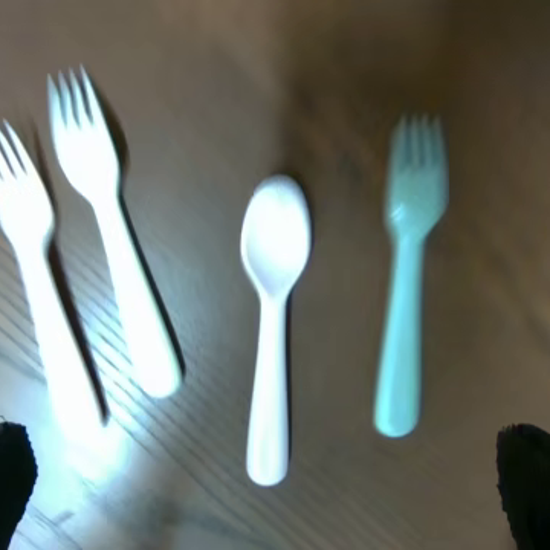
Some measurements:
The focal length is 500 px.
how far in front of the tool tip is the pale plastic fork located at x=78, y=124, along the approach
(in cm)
16.7 centimetres forward.
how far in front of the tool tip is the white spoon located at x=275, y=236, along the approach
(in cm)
15.4 centimetres forward.
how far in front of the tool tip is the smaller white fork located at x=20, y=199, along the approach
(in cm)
16.0 centimetres forward.
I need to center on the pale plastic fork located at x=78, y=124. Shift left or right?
Left, that's it.
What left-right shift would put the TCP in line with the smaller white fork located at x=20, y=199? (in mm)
115 millimetres to the left to line up with the smaller white fork located at x=20, y=199.
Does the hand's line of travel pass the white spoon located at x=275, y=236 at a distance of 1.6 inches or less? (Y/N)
Y
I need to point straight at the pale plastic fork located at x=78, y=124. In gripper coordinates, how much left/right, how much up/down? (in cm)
Aligning the claw with the pale plastic fork located at x=78, y=124 in the gripper's frame takes 8.3 centimetres to the left and 3.4 centimetres up.
